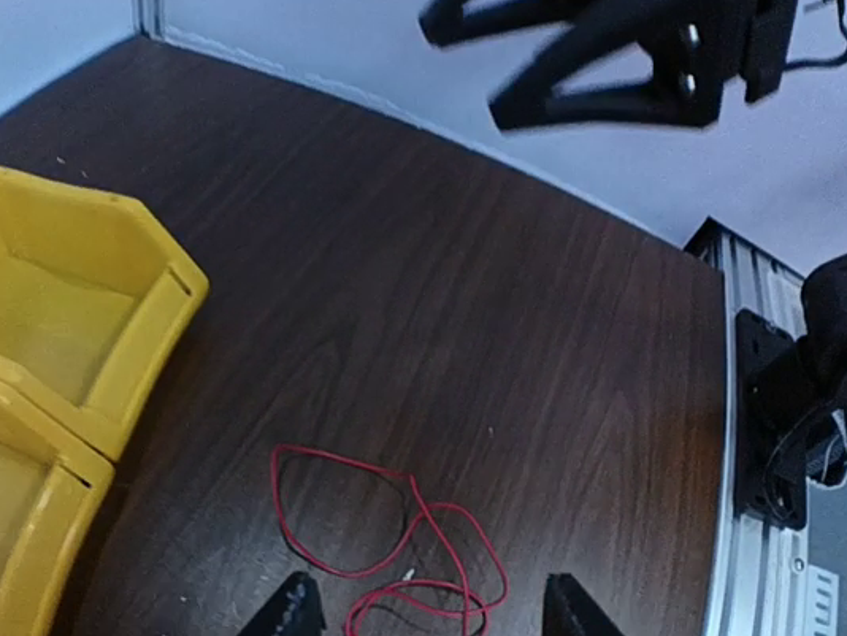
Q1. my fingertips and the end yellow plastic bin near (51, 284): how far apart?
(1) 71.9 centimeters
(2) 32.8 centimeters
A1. 2

